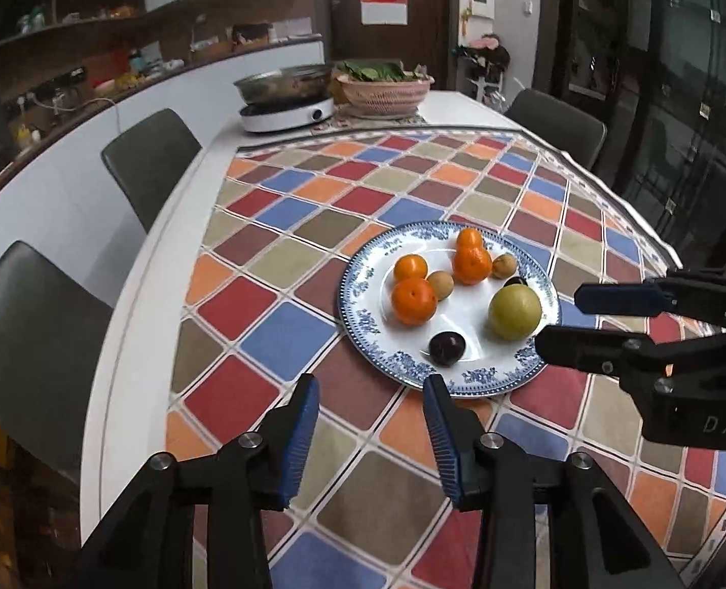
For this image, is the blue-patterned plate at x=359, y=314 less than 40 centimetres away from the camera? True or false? True.
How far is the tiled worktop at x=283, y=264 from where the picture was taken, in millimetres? 340 millimetres.
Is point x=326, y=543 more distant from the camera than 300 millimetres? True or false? False.
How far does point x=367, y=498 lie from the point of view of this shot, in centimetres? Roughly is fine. 18 centimetres.
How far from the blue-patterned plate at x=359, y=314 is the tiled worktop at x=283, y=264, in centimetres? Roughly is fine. 12 centimetres.
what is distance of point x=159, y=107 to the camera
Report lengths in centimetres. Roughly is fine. 110 centimetres.
